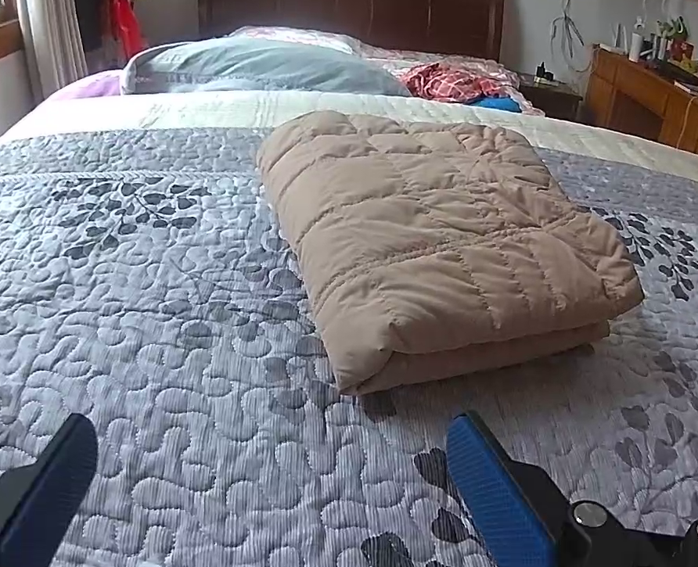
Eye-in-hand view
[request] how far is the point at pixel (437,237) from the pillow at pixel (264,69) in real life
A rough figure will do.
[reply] 0.88 metres
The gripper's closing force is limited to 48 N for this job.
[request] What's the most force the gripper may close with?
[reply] The gripper may close with at most 48 N.
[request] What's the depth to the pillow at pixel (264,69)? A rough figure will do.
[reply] 1.01 metres
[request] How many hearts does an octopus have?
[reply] Three hearts
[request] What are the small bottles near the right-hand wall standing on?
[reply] A wooden desk
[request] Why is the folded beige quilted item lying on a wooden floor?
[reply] It isn't on a wooden floor; it is lying on a bed with a grey quilted cover.
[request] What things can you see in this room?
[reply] I can see a bed with a patterned quilted cover, a folded beige quilted item, pillows, a red patterned cloth, a wooden headboard, a curtain and a wooden desk with small items on it.
